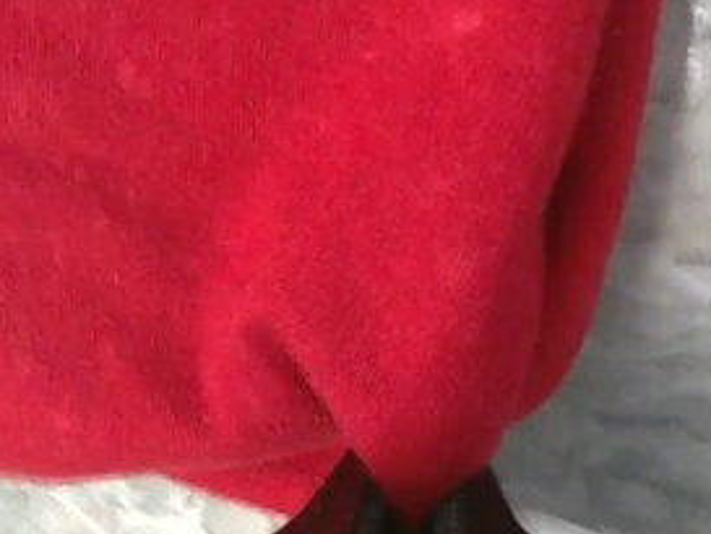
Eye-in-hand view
Q: What distance separates pixel (x=339, y=209) from the camera? Round it.
A: 5 inches
Q: What is the distance between the camera and pixel (x=386, y=6)? Round it.
A: 4 inches
Q: Give the depth of pixel (x=485, y=438) relative to the camera. Round it.
A: 5 inches
Q: How far away from the viewer does pixel (x=438, y=76) sit? Round it.
A: 4 inches
Q: Depth check: which is nearer the camera, pixel (x=597, y=113) or pixel (x=32, y=115)?
A: pixel (x=597, y=113)
Q: How far off is pixel (x=550, y=238) from whoever took this picture? Round it.
A: 5 inches
